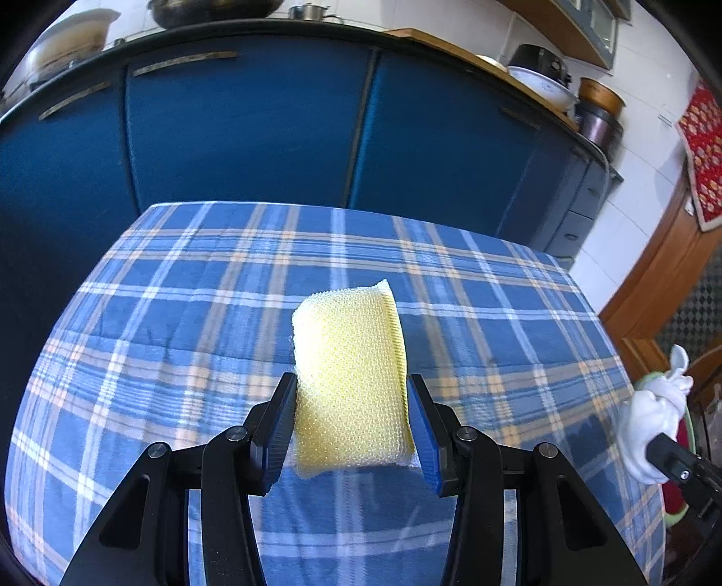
point [166, 151] to the yellow sponge @ [350, 374] straight line: 0.424m
which nearer the yellow sponge @ [350, 374] vs the checked tablecloth @ [181, 316]: the yellow sponge
line length the checked tablecloth @ [181, 316] to point [326, 174]: 0.364m
point [388, 202] depth from viewpoint: 0.520m
point [197, 123] ↔ point [251, 486] distance: 0.436m
